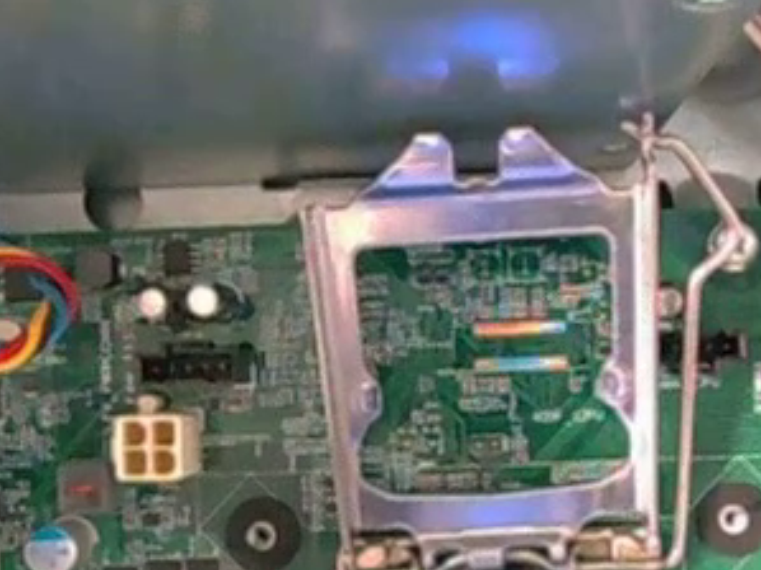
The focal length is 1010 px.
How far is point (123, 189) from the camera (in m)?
0.17
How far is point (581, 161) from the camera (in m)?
0.17
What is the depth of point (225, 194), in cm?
17.1
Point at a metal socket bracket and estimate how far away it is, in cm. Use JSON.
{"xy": [540, 197], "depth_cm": 13.7}
